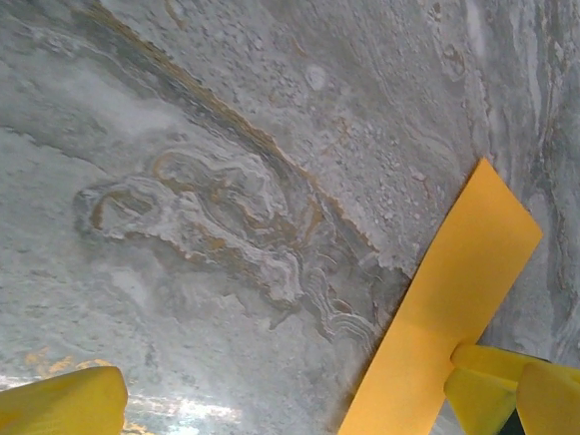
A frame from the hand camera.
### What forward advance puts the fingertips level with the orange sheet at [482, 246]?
The orange sheet at [482, 246] is 175 mm ahead.

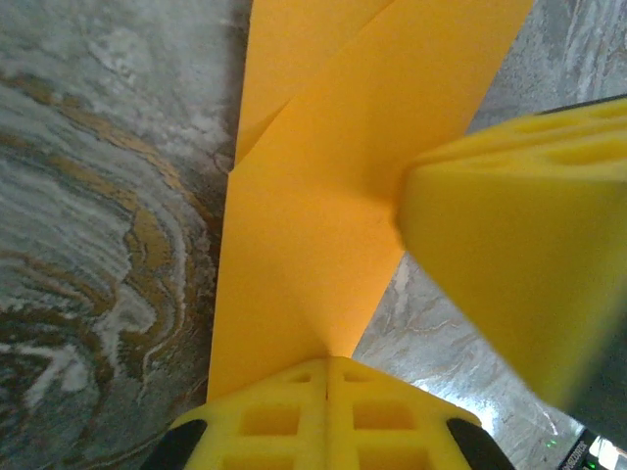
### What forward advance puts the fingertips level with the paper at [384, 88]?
The paper at [384, 88] is 12 mm ahead.

